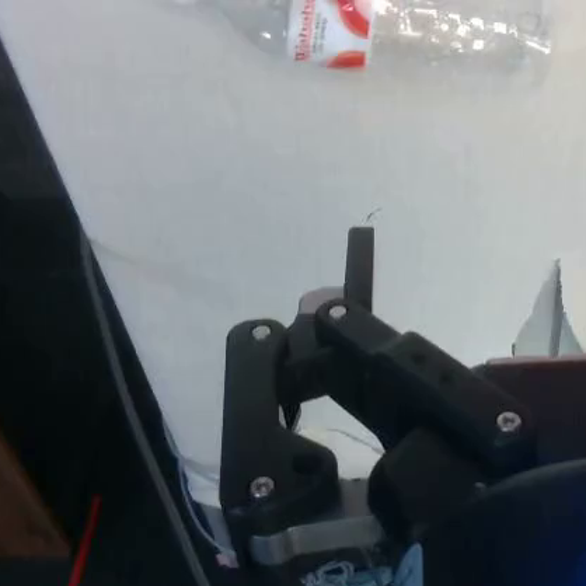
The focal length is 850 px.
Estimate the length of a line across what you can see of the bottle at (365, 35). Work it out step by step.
Physical span ≈ 19.3 cm
Edges: (248, 35), (548, 35)
Span in pixels = 548 − 248 = 300 px
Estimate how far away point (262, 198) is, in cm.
65.1
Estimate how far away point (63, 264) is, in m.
1.329
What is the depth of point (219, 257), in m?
0.695
